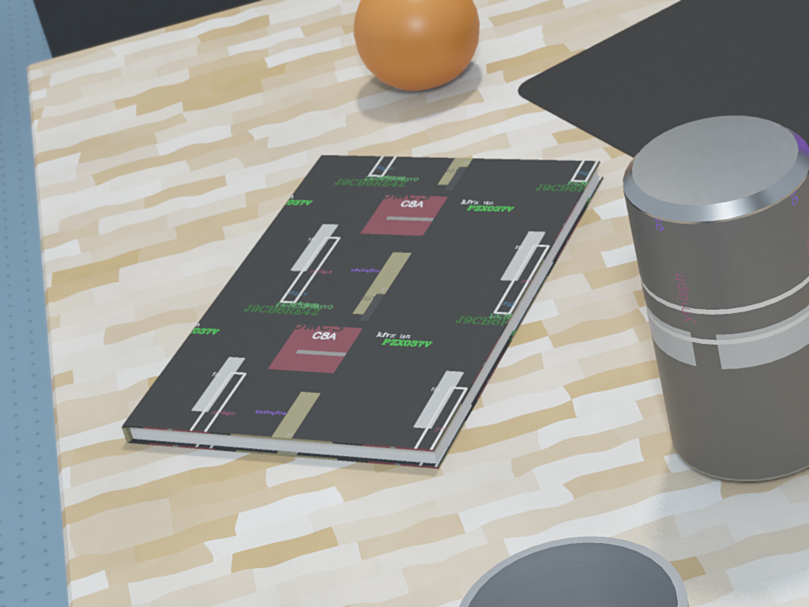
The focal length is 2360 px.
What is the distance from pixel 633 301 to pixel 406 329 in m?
0.10

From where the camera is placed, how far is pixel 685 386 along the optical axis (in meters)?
0.85

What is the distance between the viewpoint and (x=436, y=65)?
1140 mm

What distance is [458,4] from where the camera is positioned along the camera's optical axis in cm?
113.9

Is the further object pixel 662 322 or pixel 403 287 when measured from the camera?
pixel 403 287

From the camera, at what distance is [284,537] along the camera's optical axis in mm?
900

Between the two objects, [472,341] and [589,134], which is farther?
[589,134]

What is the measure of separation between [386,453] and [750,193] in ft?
0.65

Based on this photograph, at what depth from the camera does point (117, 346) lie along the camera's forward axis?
3.398 feet

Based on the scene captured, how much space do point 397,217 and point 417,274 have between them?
5.0 centimetres

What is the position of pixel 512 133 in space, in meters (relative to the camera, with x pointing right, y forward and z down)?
(0.051, 1.114, -0.080)

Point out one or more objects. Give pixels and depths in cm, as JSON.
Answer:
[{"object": "can", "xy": [728, 291], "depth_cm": 81.4}]

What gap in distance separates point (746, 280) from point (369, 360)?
207 millimetres

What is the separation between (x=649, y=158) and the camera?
2.731 ft

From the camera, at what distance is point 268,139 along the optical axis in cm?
116.1

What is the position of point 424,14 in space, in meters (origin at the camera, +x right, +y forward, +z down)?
(0.010, 1.130, -0.138)

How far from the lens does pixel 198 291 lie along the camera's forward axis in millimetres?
1059

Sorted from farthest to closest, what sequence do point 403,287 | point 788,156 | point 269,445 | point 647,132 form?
point 647,132 → point 403,287 → point 269,445 → point 788,156
